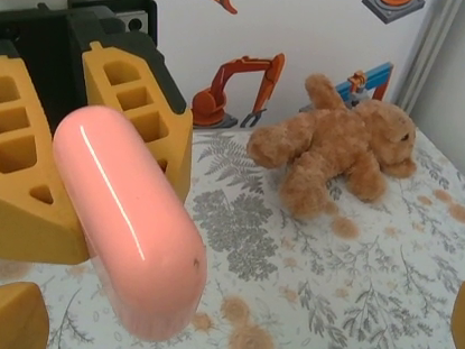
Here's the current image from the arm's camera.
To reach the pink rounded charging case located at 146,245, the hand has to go left.
